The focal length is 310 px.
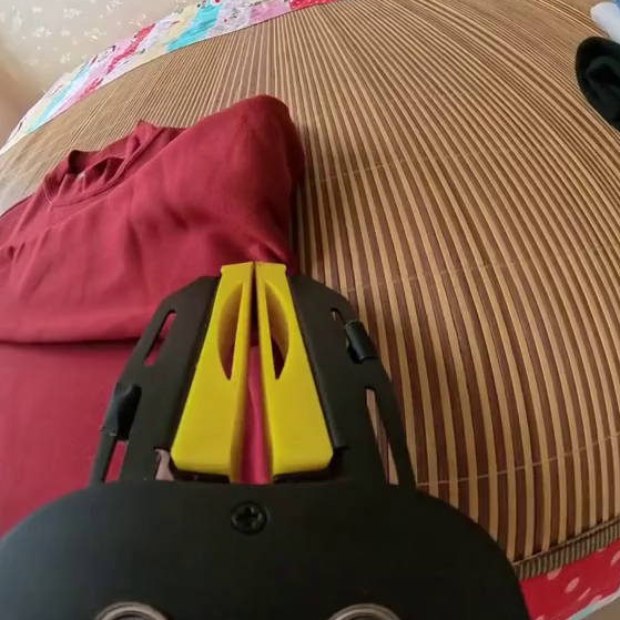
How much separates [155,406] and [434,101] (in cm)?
34.0

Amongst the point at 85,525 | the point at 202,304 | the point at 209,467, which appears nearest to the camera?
the point at 85,525

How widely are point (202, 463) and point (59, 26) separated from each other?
2.065 meters

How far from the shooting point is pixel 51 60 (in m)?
0.941

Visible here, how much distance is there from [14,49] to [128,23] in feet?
2.551

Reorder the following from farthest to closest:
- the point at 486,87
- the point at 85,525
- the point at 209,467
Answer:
the point at 486,87 > the point at 209,467 > the point at 85,525

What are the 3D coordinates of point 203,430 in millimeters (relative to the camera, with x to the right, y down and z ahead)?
(-23, 28, 65)

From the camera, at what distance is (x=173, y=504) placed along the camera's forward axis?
46 mm

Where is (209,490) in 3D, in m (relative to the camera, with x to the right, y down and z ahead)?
(-0.017, 0.033, 0.050)

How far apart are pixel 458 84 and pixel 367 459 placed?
1.204ft

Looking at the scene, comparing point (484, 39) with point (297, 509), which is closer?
point (297, 509)

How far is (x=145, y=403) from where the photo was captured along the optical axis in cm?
6.6

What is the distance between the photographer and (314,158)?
0.825 ft

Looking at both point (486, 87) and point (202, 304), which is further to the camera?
point (486, 87)

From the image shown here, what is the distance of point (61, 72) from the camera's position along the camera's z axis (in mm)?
1026

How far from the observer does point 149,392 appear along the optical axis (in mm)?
68

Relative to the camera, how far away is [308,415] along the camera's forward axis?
0.072 m

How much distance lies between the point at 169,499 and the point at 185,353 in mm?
41

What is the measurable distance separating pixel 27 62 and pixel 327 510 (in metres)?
2.285

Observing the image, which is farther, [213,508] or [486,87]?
[486,87]

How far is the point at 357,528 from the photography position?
0.048 m

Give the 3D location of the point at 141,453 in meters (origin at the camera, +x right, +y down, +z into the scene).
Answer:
(-0.035, 0.032, 0.057)

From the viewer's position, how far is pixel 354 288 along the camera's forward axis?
0.611 ft
